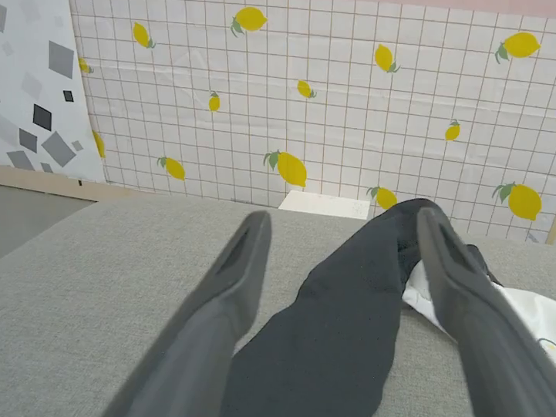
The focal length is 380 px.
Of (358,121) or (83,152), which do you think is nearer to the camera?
(358,121)

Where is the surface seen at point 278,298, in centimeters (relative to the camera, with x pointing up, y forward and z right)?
(-7.8, 33.5, 0.0)

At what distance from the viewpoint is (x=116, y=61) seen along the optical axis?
1004mm

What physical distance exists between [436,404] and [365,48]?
2.483ft

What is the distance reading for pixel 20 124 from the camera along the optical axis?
118.6cm

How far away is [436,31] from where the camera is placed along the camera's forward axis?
753 mm

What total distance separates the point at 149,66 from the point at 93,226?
64.9 cm

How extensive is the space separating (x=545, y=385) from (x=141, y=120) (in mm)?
1122

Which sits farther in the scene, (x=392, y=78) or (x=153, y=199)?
(x=392, y=78)

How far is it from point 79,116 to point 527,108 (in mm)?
1154

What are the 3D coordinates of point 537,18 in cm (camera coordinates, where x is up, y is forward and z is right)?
(38.6, 68.1, 51.9)

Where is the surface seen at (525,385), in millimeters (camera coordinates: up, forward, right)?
(-32, 63, 44)

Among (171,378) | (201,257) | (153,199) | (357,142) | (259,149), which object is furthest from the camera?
(259,149)

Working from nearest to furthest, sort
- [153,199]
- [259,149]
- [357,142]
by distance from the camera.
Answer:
[153,199], [357,142], [259,149]

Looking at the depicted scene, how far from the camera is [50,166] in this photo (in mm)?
1238

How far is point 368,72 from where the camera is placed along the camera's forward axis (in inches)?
32.80

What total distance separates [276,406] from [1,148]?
1.354 metres

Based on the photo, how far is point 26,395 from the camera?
0.875ft

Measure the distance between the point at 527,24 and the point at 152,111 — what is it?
917mm

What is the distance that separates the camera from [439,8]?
0.732 m

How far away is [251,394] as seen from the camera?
0.830ft

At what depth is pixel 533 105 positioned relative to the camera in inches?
29.62

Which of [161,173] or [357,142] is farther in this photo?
[161,173]
